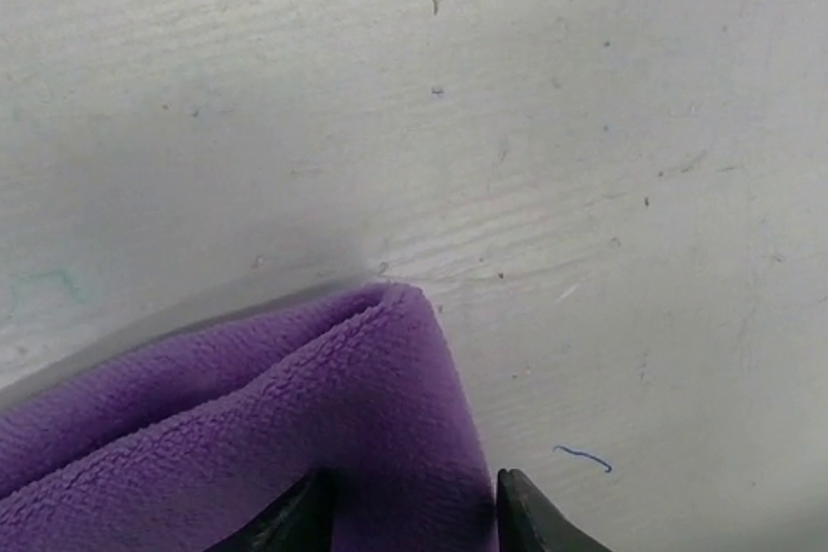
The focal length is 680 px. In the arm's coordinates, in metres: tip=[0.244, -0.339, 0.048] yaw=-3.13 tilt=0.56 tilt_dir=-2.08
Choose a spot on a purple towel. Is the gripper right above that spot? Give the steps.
Purple towel: pixel (49, 509)
Spot straight below the gripper: (410, 468)
Error right in the picture ~ -0.077 m
Error up in the picture ~ -0.006 m
Picture right, in the arm's axes = (cos(yaw), sin(yaw)) = (cos(-3.13), sin(-3.13)) = (-1.000, -0.012)
Picture up, in the arm's axes = (-sin(yaw), cos(yaw)) = (0.012, -1.000)
Move = error right * picture right + error up * picture up = -0.077 * (-1.000, -0.012) + (-0.006) * (0.012, -1.000) = (0.077, 0.007) m
New position = tip + move = (0.244, -0.339) + (0.077, 0.007) = (0.321, -0.332) m
Length of the move = sqrt(0.077**2 + 0.007**2) = 0.077 m
Lined up (within 0.02 m)? 0.077 >= 0.02, so no
